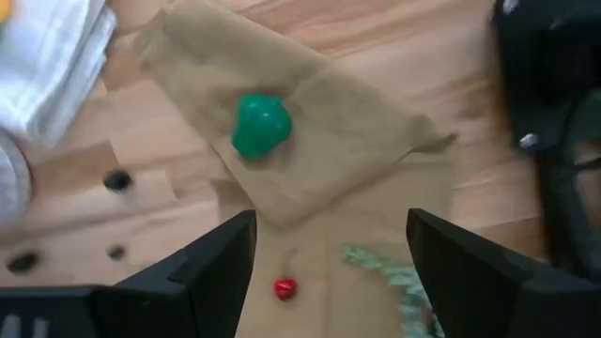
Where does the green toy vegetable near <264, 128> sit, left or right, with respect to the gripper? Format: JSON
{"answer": "left"}
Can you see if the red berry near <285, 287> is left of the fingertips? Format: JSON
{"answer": true}
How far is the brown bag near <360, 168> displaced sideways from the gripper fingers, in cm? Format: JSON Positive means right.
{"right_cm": 3.7}
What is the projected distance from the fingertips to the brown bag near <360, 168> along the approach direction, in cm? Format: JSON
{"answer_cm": 16.3}
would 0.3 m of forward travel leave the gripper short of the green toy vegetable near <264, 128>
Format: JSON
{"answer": false}
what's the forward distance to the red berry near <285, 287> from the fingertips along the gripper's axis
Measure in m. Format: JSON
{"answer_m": 0.156}
